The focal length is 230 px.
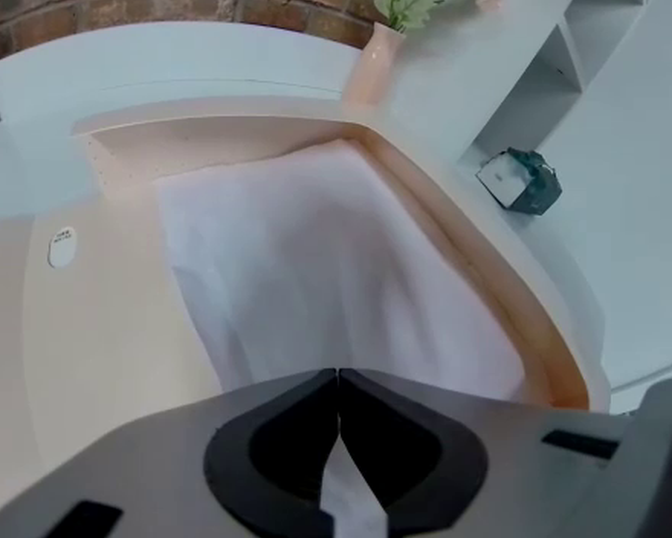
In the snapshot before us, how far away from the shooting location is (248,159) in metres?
0.15

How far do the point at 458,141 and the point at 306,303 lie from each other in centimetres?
30.1

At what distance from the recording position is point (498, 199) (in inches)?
12.18

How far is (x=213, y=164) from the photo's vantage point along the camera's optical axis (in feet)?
0.46

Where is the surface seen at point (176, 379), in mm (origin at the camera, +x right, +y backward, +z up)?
(-71, -86, -50)

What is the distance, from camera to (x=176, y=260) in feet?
0.37

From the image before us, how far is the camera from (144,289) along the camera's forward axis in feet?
0.33

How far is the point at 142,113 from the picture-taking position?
93 millimetres

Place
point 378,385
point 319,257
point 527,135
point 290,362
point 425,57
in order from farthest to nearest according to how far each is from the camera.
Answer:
point 527,135 → point 425,57 → point 319,257 → point 290,362 → point 378,385

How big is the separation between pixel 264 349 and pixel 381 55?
0.36m

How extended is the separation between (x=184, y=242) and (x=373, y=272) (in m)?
0.11

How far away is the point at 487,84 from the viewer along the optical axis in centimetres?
20.3

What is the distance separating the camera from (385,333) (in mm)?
127

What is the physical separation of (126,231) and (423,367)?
0.637ft

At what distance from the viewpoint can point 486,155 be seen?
0.39m

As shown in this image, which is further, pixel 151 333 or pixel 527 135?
pixel 527 135

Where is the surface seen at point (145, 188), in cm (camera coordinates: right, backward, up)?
(-12.7, -12.3, 5.2)

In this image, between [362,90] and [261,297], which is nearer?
[261,297]

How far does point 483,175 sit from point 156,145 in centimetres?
41.8

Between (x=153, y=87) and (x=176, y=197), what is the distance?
0.754ft

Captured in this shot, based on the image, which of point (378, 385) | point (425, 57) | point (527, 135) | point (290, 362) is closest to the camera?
point (378, 385)

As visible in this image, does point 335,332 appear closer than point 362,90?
Yes

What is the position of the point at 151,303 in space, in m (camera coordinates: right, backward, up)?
(-0.092, -0.098, -0.018)
